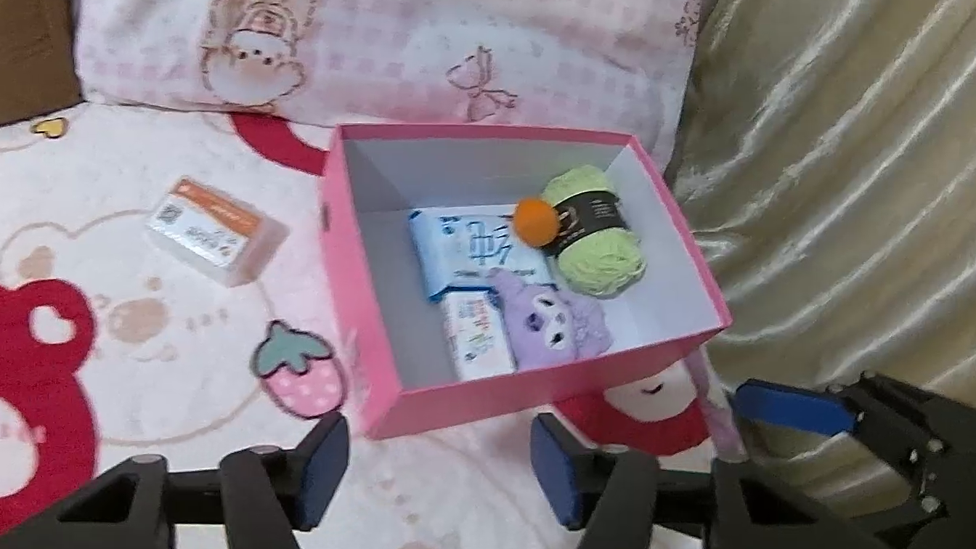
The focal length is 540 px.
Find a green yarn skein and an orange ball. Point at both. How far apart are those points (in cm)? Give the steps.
Green yarn skein: pixel (603, 261), depth ≈ 44.6 cm
Orange ball: pixel (534, 218), depth ≈ 45.7 cm
Difference across the image ≈ 6.8 cm
Depth difference = 45.7 - 44.6 = 1.1 cm
Distance = √(difference across the image² + depth difference²) = √(6.8² + 1.1²) = 6.9 cm
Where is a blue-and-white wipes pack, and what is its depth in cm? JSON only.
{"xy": [462, 244], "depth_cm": 45.6}
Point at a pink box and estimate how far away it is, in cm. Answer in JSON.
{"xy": [385, 172], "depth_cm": 43.2}
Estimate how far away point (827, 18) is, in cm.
54.2
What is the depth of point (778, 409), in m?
0.208
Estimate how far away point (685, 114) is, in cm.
81.9
